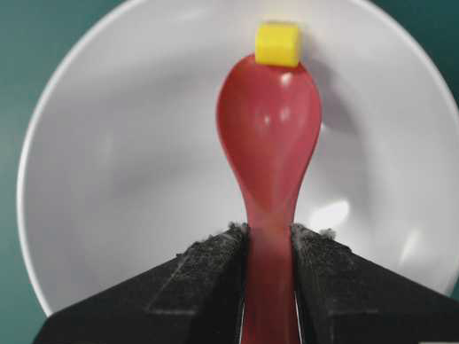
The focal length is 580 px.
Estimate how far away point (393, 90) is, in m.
0.205
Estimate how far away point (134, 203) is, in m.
0.231
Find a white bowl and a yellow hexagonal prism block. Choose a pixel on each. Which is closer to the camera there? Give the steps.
White bowl: pixel (107, 177), depth ≈ 22.2 cm
Yellow hexagonal prism block: pixel (279, 43), depth ≈ 18.8 cm
Compare the depths: 18.8 < 22.2
Closer to the camera: yellow hexagonal prism block
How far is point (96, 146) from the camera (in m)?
0.216
